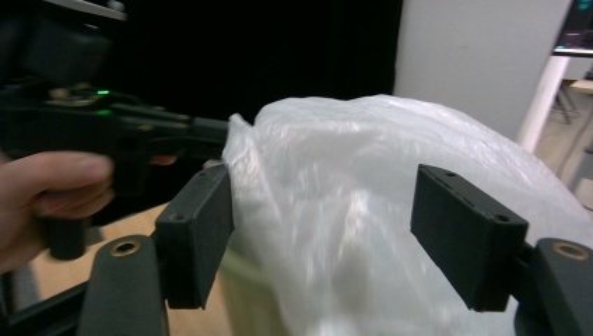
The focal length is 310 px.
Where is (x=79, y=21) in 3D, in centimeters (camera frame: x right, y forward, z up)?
(-11.9, 16.6, 8.0)

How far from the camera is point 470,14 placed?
1.513 meters

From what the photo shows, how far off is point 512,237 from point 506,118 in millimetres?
1813

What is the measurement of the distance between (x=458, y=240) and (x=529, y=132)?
2.063 metres

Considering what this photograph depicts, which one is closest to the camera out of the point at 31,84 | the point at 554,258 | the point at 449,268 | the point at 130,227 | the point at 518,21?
the point at 554,258

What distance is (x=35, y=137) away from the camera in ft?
0.556

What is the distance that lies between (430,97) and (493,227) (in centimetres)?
190.2

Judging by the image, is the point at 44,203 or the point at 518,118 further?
the point at 518,118

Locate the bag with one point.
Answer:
(336, 210)

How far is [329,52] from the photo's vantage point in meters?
1.544

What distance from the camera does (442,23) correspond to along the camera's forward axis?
5.280 feet

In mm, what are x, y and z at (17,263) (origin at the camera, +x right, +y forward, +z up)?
(-190, 206, -66)

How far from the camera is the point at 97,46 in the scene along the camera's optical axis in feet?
0.563

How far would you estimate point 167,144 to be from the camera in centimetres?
19.6

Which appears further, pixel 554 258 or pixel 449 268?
pixel 449 268

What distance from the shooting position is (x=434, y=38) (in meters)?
1.661

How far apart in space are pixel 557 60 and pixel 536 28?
11.01 inches

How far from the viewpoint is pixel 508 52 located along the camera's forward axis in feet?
4.784
